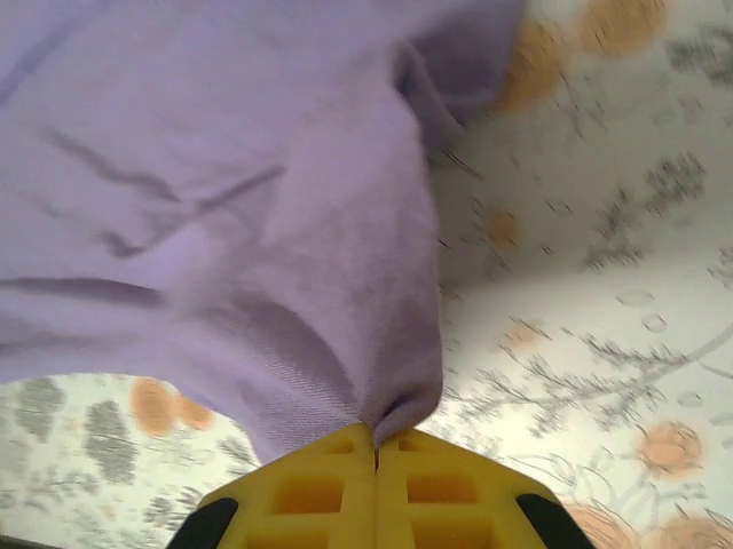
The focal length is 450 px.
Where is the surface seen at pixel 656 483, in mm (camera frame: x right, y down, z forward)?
(110, 80, 170)

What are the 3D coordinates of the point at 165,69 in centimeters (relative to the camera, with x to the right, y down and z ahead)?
(-12.4, -12.4, 26.8)

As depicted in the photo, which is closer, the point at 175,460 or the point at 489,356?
the point at 489,356

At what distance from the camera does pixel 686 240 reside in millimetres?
161

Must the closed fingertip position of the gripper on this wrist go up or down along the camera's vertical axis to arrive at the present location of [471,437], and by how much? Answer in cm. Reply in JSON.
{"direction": "down", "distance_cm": 3.8}

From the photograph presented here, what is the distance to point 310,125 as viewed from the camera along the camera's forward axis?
0.216 metres

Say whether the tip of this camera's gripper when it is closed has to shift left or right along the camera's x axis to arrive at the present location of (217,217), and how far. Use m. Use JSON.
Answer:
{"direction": "left", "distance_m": 0.087}

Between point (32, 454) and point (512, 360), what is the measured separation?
1.314 feet

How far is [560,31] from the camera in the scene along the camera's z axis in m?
0.175

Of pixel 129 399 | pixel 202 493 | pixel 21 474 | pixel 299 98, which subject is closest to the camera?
pixel 299 98

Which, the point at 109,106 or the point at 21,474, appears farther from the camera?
the point at 21,474

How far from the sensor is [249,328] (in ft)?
0.696

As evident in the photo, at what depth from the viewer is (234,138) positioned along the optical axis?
24.7cm

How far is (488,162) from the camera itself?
0.190 m

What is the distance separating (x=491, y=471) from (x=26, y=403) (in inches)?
16.97

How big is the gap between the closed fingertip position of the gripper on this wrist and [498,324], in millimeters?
114

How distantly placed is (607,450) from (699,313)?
0.207 feet

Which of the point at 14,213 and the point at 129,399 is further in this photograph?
the point at 14,213

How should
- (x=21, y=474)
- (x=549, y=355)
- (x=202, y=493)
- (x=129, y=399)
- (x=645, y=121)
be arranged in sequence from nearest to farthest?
(x=645, y=121) → (x=549, y=355) → (x=202, y=493) → (x=129, y=399) → (x=21, y=474)

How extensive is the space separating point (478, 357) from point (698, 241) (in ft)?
0.307

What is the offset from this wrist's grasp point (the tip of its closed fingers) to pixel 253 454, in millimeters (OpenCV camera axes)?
(-69, 70, 166)

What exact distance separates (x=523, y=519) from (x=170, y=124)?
28.2cm

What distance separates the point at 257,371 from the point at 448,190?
4.66 inches

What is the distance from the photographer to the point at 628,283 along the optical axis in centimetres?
17.0

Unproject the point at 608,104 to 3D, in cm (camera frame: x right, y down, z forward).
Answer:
(9.1, -6.5, 16.9)

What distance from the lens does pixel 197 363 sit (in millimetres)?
243

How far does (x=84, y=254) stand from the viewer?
11.84 inches
